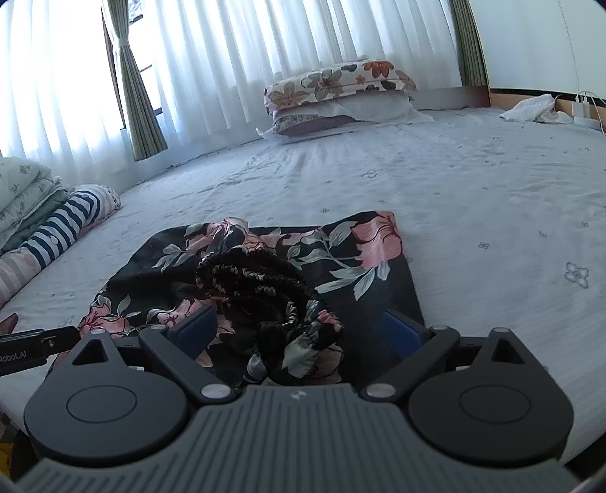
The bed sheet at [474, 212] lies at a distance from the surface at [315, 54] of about 5 feet.
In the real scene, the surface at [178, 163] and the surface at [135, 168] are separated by 1 foot, point to point.
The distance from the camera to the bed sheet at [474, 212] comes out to 1 foot.
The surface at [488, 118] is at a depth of 3 feet.
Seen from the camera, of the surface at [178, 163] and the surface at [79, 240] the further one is the surface at [178, 163].
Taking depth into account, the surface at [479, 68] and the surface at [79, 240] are 7 feet apart.
